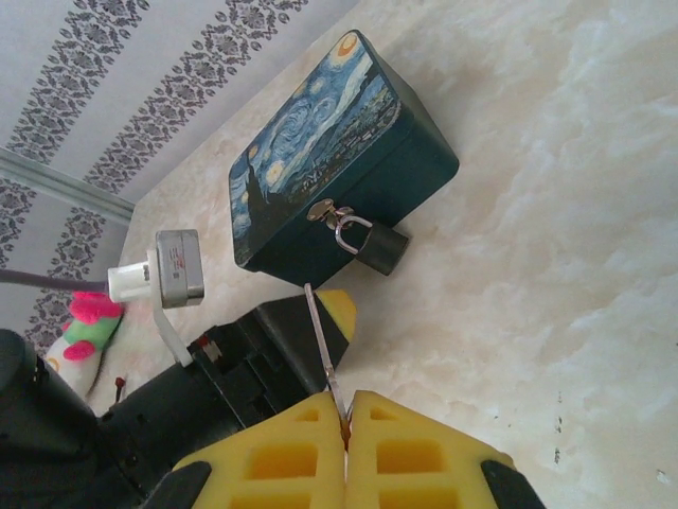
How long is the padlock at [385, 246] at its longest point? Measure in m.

0.051 m

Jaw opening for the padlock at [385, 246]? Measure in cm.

3.0 cm

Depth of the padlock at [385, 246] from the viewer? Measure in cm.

29.8 cm

